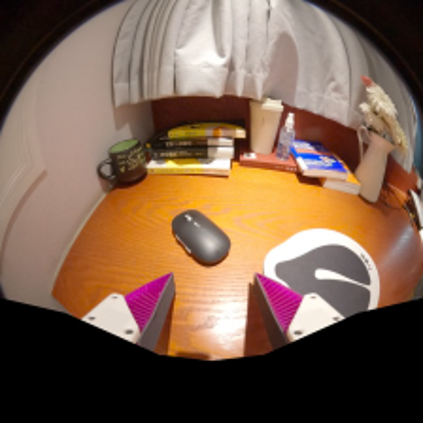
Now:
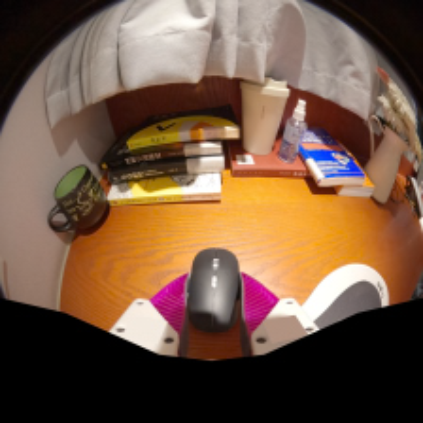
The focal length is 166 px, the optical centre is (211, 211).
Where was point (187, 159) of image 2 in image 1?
[209, 147]
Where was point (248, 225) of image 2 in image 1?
[245, 192]
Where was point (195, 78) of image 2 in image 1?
[218, 95]
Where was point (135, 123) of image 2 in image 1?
[172, 124]
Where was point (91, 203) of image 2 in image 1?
[137, 162]
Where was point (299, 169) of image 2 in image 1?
[290, 165]
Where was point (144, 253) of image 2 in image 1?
[169, 199]
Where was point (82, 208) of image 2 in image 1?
[130, 163]
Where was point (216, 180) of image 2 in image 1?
[226, 163]
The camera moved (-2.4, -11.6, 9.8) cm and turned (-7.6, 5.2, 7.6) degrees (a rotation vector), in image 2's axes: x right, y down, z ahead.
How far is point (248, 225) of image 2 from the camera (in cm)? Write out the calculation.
Match in image 1: (245, 192)
Lens distortion: small
Without the rotation = (245, 192) rotated by (7.6, -5.2, -7.6) degrees = (226, 166)
Shift in y = 166 − 225 = -59 px
Pixels from centre = 166 − 211 = -45 px
Depth = (focal length × move down − pixels from centre × move ahead) / shift = (166 × (-11.6) − (-45) × 9.8) / (-59) = (-1925.6 − (-441)) / (-59) = -1484.6 / (-59) = 25.2 cm
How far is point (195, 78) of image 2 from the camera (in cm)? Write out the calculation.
Match in image 1: (218, 95)
Lens distortion: too large to triangulate
Estimated depth ≈ 12.5 cm
